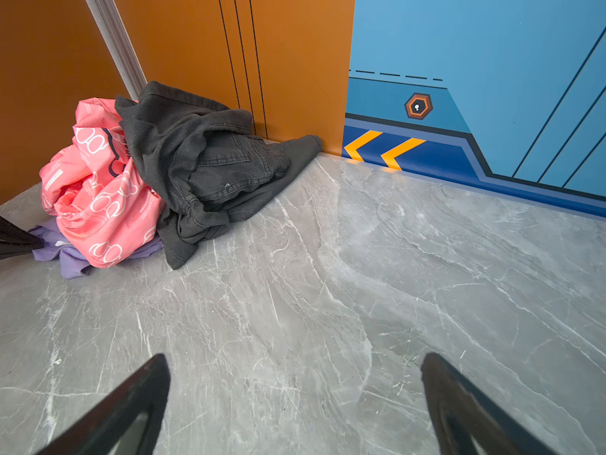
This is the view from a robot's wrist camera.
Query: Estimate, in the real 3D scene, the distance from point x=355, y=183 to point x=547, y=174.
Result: 321mm.
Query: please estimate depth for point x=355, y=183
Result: 500mm.
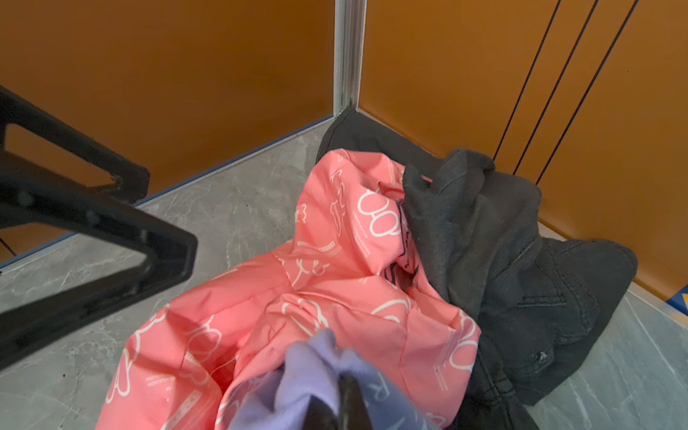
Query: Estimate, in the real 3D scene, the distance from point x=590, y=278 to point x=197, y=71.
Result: 611mm.
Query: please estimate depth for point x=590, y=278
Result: 434mm.
